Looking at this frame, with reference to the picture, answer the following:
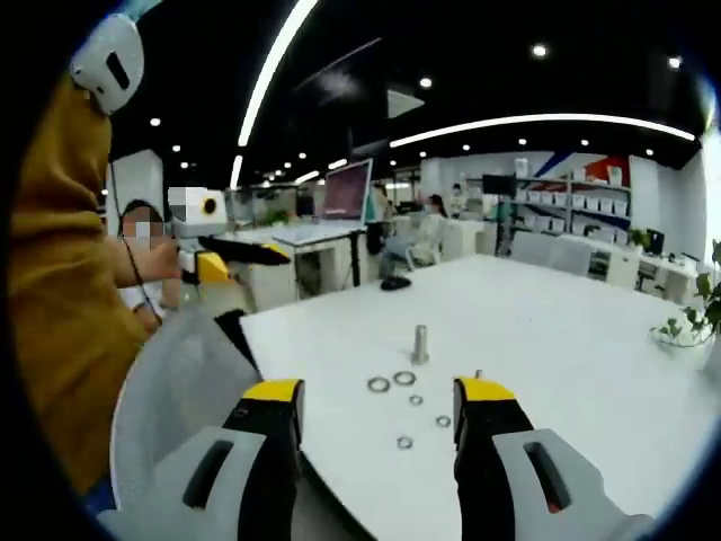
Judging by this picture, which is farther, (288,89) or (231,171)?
(231,171)

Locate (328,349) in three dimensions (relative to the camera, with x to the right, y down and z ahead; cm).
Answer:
(-6.9, 12.8, 39.6)

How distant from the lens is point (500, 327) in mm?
403

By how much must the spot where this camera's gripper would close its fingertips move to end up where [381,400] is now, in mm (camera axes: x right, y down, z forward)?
(13, 100, 155)

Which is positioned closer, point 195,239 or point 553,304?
point 195,239

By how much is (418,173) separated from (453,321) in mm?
3869

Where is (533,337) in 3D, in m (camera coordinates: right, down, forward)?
(0.302, 0.113, 0.351)

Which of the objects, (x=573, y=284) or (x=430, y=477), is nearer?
(x=430, y=477)

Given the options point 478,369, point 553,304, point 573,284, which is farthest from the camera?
point 573,284

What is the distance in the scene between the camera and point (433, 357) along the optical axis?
1.152 ft

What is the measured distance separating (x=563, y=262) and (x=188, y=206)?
3.613 ft

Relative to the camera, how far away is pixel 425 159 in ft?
11.439

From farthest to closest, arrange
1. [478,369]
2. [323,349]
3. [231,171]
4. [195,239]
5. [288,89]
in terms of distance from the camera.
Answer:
[231,171] → [288,89] → [323,349] → [478,369] → [195,239]

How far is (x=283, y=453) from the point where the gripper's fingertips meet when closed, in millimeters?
75

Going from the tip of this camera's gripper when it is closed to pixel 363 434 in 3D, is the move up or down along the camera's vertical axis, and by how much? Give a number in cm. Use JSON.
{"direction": "down", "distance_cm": 11.9}

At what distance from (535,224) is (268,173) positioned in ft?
13.647

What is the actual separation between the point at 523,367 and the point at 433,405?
0.158 meters

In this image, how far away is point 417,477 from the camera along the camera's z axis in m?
0.169

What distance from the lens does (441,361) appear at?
0.342m

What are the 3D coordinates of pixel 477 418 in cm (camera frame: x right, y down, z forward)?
(4.1, 5.3, 7.1)

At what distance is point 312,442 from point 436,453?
0.138 meters

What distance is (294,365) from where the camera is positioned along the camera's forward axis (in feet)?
1.175

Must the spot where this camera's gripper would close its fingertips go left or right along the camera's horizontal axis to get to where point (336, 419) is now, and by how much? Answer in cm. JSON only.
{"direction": "left", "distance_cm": 4.3}

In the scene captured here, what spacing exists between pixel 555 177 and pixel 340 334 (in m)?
3.511

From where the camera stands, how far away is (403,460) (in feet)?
0.629

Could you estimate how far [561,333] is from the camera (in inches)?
13.43

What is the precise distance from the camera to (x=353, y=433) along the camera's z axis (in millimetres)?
233
